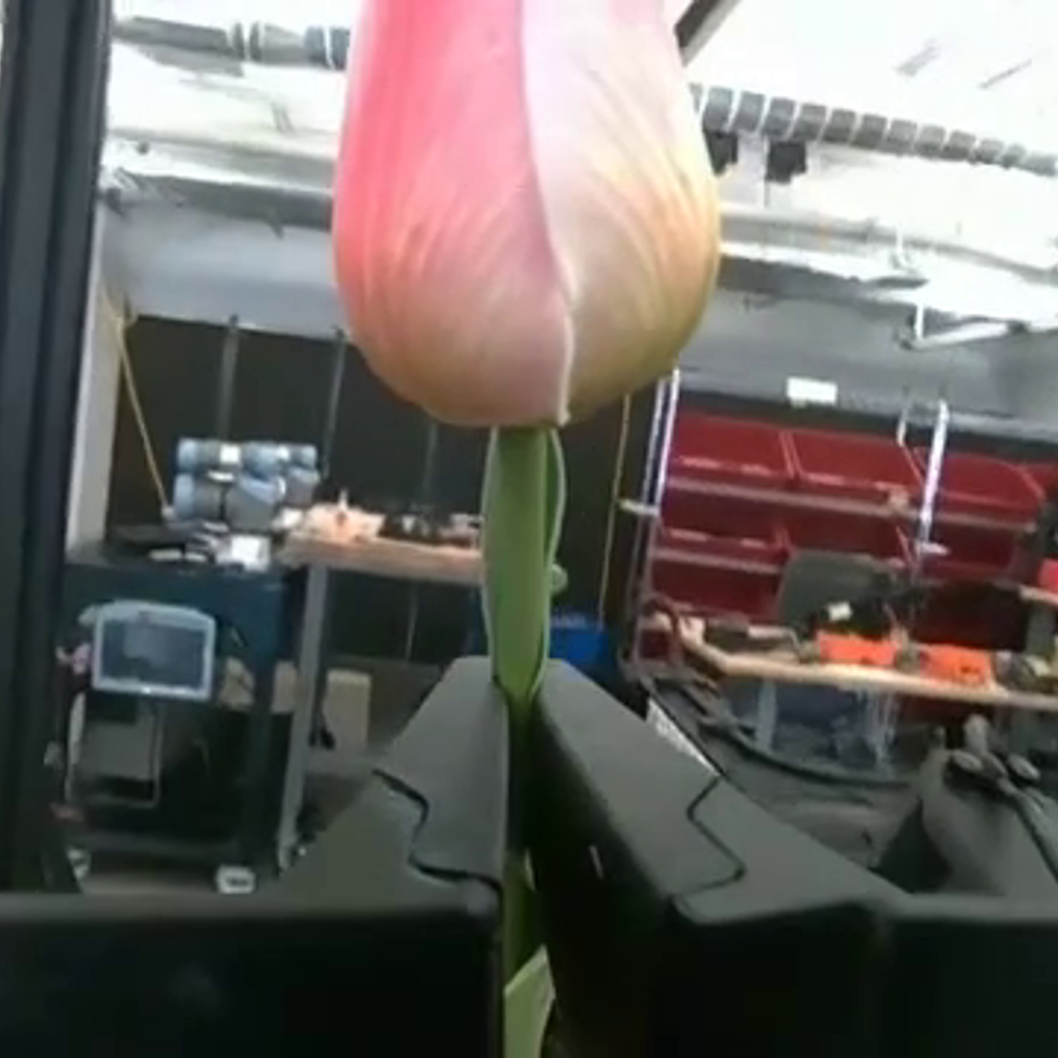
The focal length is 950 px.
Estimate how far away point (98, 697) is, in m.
2.44
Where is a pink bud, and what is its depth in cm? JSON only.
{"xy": [527, 207], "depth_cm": 8.1}
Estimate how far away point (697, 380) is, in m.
4.20
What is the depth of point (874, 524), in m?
4.07
